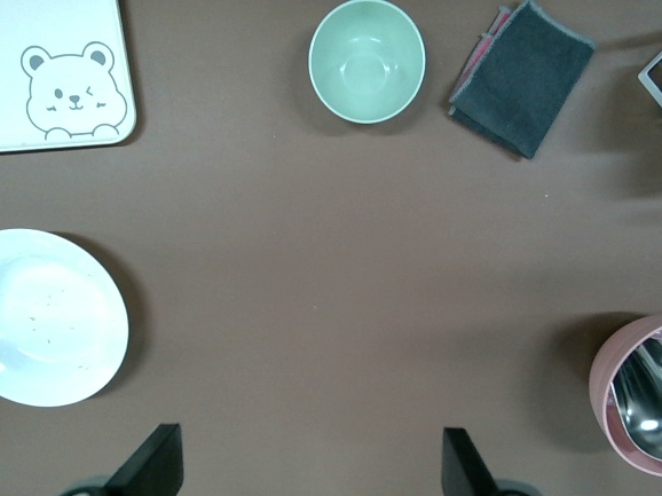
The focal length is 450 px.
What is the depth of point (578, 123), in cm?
51.9
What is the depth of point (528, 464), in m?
0.614
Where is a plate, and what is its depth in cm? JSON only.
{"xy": [50, 308], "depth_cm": 55.8}
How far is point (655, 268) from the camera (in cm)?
55.7
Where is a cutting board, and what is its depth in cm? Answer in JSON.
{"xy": [53, 79], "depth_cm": 50.2}
